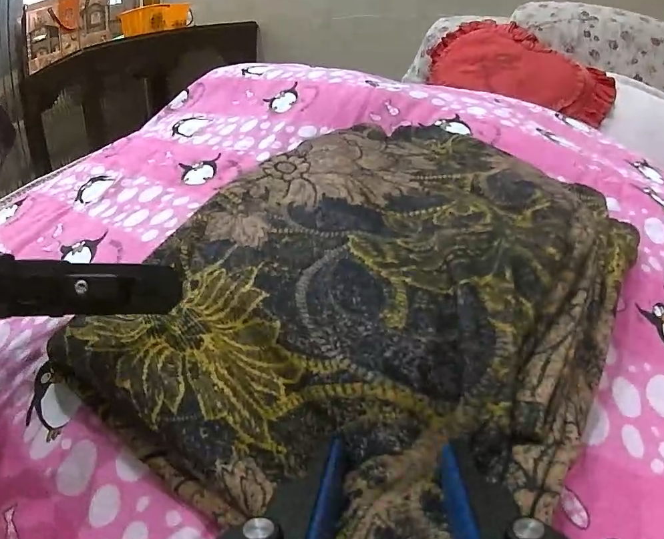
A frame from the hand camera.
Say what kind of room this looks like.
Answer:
a bedroom
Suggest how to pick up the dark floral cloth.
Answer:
pinch a folded edge gently
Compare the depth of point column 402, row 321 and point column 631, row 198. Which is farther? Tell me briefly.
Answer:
Looks like point column 631, row 198.
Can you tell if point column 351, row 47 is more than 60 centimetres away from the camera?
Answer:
Yes
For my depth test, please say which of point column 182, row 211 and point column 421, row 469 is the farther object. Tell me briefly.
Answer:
Probably point column 182, row 211.
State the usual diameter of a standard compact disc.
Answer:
A standard compact disc is 12 centimetres across.
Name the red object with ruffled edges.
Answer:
a cushion
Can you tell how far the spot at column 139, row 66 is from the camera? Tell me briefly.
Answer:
Around 128.7 centimetres.
